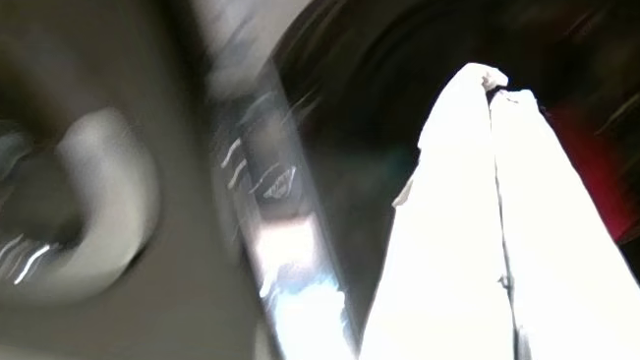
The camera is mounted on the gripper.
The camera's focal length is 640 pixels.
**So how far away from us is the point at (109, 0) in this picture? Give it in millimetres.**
568

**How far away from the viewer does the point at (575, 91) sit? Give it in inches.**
20.2

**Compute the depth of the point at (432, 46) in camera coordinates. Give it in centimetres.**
51.7

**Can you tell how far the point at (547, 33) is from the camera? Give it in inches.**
19.0

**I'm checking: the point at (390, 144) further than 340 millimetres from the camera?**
Yep

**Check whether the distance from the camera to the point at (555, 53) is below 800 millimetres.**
Yep

